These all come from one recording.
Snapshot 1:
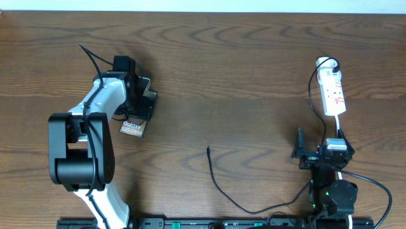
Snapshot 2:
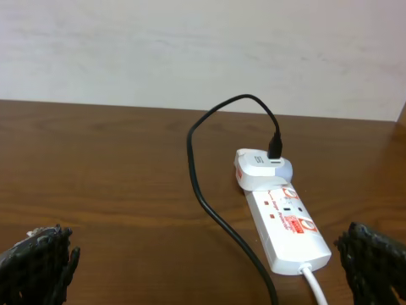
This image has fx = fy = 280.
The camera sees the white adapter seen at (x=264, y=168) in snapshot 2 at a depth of 34.4 cm.
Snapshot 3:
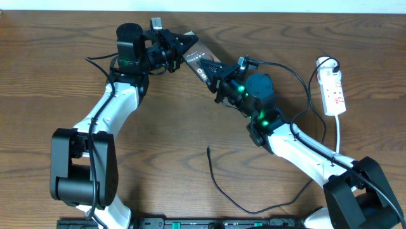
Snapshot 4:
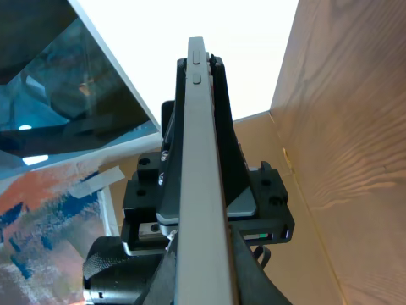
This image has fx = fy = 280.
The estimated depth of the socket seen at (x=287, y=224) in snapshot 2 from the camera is 30.2 cm.
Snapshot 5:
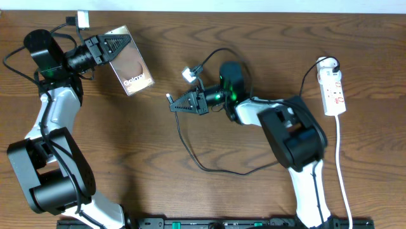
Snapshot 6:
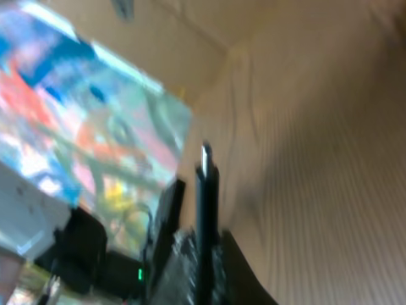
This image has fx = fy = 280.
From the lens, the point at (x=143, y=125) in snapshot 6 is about 94.3 cm away.
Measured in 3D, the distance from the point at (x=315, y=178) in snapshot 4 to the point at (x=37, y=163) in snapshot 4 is 87.3 cm.
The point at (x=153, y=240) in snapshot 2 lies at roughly 30.0 cm from the camera.
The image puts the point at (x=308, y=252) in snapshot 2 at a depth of 27.5 cm.
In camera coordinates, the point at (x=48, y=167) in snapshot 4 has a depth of 91.9 cm.
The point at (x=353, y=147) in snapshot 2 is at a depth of 53.7 cm.
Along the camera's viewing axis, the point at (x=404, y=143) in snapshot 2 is 57.5 cm out.
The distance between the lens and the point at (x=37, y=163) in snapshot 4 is 92.1 cm.
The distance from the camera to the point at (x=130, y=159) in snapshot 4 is 90.7 cm.
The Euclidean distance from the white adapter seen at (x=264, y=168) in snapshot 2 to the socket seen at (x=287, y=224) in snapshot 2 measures 7.5 cm.
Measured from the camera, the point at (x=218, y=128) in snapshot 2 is 55.4 cm away.
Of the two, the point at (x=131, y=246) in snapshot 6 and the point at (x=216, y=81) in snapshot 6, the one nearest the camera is the point at (x=216, y=81) in snapshot 6.
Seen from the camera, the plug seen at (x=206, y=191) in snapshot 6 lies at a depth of 8.4 cm.
